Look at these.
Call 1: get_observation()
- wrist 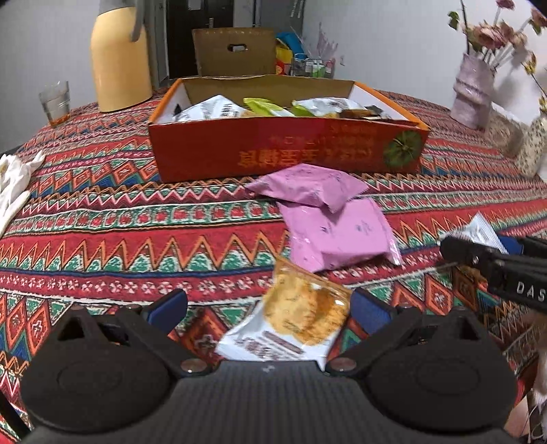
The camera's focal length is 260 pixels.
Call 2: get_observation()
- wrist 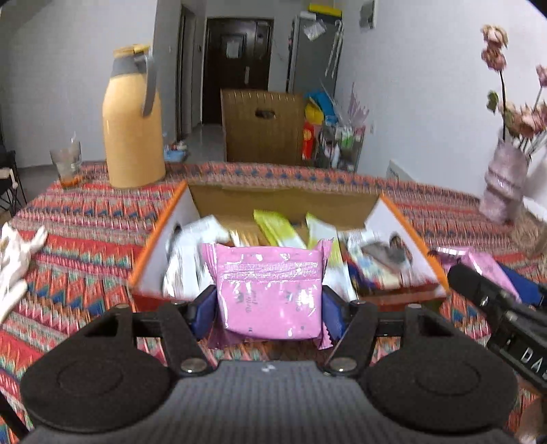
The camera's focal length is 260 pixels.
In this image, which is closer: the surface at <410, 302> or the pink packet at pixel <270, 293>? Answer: The pink packet at pixel <270, 293>
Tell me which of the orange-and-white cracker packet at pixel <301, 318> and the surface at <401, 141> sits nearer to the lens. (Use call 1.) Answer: The orange-and-white cracker packet at pixel <301, 318>
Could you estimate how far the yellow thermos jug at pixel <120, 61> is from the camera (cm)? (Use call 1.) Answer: 38.8 centimeters
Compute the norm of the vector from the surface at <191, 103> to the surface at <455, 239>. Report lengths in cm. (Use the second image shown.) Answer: 421.7 centimeters
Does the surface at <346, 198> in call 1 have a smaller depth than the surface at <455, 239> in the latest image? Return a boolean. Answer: True
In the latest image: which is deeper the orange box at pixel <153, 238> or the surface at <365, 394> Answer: The orange box at pixel <153, 238>
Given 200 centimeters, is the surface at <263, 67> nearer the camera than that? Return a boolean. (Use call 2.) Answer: False
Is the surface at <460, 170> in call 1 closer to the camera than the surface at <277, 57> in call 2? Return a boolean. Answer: True
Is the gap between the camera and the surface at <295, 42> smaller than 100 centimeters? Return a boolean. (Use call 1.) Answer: False
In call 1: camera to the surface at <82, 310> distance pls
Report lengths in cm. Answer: 7.7 centimeters
